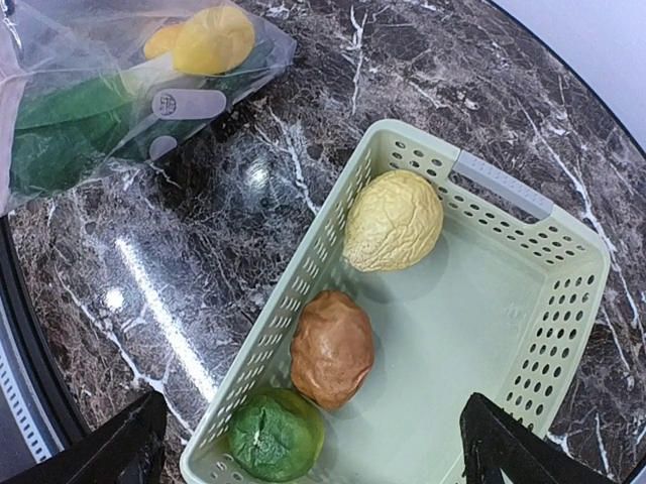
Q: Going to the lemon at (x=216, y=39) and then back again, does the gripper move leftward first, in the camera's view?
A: Yes
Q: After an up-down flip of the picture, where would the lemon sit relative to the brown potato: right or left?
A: Left
